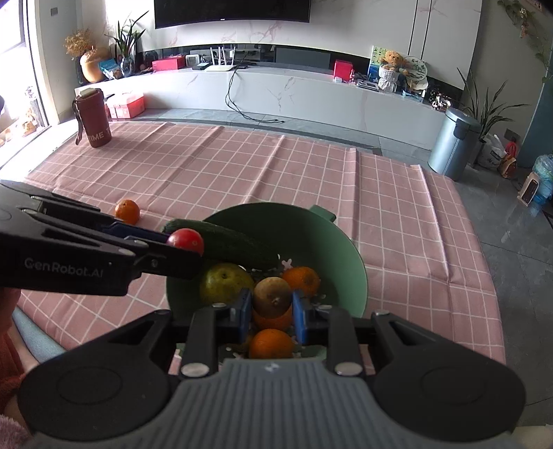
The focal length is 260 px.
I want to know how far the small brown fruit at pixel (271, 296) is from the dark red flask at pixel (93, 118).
That's roughly 695 mm.
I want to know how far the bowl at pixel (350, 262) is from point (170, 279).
That's roughly 183 mm.
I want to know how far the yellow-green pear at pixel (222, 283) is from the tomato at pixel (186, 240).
That's roughly 97 mm.
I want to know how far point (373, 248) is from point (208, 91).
That's roughly 1756 mm.
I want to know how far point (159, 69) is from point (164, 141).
That's roughly 1705 mm.
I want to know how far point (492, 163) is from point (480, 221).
That's roughly 841 mm.
